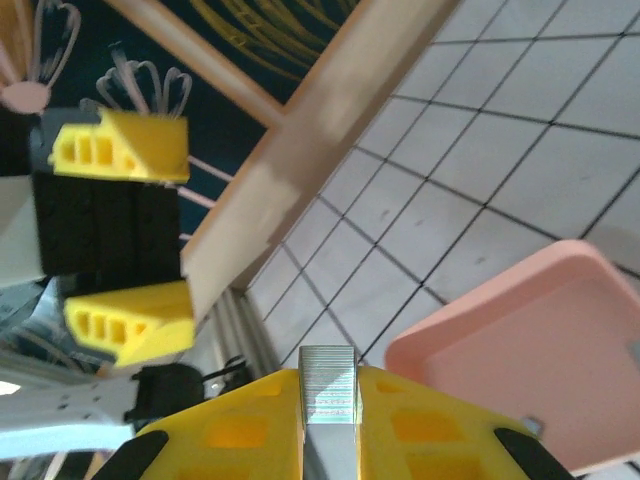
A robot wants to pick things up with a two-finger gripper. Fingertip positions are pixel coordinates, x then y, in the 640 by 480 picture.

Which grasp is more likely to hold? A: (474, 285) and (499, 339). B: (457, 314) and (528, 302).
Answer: A

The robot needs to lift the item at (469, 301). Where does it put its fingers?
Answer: [[469, 287], [515, 333]]

